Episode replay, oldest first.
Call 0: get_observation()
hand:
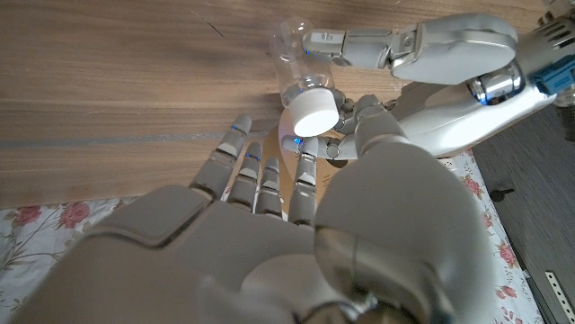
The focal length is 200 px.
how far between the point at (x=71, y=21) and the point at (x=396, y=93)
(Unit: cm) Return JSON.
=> {"answer_cm": 46.1}
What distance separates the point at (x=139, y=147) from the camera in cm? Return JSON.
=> {"answer_cm": 37.5}
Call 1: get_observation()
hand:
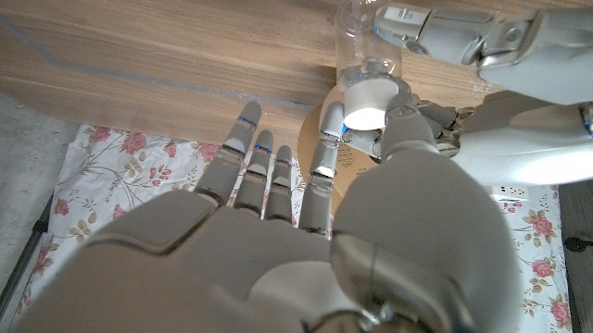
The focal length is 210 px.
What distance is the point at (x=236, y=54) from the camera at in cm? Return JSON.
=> {"answer_cm": 29.9}
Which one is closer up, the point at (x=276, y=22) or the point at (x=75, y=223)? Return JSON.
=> {"answer": "point at (x=276, y=22)"}
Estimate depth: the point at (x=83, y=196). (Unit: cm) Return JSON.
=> {"answer_cm": 52.7}
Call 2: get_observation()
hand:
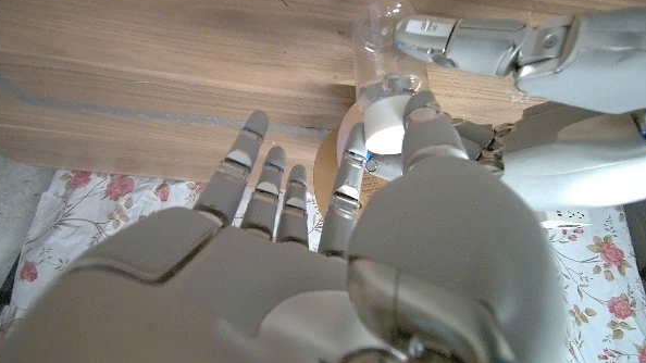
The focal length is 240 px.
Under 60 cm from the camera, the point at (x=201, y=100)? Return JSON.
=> {"answer": true}
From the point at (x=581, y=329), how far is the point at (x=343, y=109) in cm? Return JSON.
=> {"answer_cm": 86.5}
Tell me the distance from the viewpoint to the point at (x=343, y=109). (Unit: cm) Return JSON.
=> {"answer_cm": 35.5}
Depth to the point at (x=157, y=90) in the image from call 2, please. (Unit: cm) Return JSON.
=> {"answer_cm": 32.9}
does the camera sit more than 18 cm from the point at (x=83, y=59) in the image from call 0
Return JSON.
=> {"answer": true}
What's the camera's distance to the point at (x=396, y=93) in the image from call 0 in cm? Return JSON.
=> {"answer_cm": 38.7}
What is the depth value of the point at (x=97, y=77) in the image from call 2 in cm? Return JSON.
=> {"answer_cm": 31.2}
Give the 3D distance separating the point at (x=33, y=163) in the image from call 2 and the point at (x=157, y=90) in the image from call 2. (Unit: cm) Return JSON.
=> {"answer_cm": 47.7}
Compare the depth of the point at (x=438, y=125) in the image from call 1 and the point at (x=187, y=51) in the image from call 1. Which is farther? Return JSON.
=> {"answer": "point at (x=187, y=51) in the image from call 1"}
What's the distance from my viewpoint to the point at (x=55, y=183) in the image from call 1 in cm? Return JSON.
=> {"answer_cm": 53.3}
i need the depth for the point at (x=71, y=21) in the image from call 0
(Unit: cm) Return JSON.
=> {"answer_cm": 19.6}
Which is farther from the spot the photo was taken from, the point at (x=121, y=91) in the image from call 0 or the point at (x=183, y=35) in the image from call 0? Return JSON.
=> {"answer": "point at (x=121, y=91) in the image from call 0"}
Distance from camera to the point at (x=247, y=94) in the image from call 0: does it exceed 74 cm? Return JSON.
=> {"answer": false}
